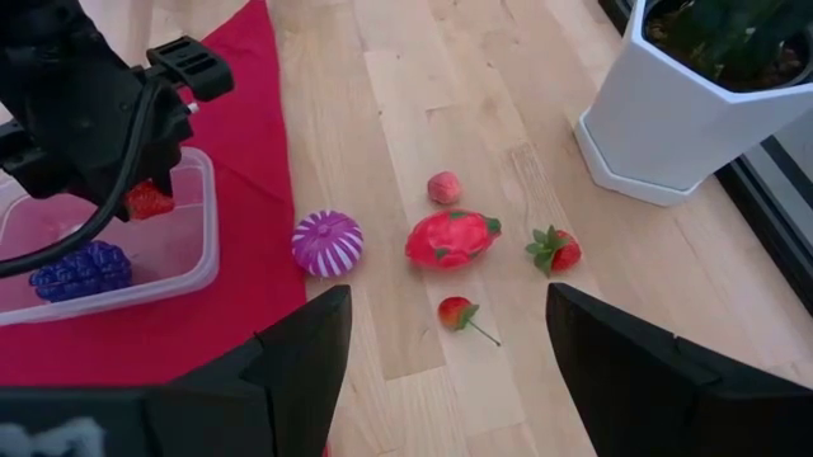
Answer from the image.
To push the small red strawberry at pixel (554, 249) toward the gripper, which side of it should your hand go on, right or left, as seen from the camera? right
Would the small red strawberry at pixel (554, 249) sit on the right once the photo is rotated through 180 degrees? no
